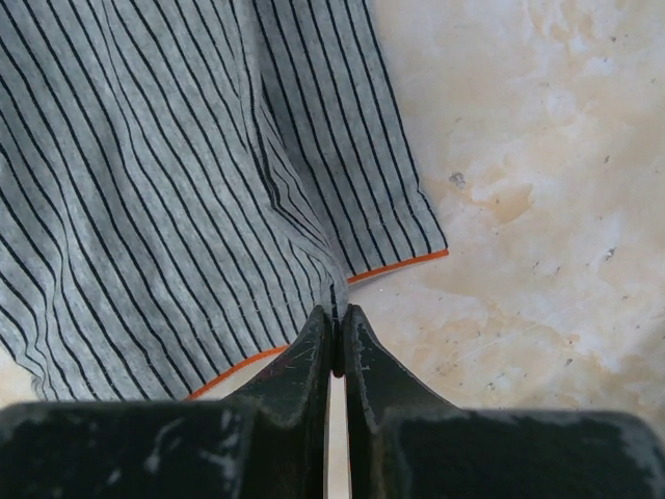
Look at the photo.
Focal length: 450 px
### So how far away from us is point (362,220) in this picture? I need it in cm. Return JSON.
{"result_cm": 17.8}

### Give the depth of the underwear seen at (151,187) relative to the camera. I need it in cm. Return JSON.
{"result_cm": 16.8}

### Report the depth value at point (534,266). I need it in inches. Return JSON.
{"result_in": 7.8}

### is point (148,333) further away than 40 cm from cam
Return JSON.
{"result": false}

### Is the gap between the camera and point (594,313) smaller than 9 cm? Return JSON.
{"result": false}

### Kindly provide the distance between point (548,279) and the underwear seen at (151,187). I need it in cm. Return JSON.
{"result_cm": 17.3}

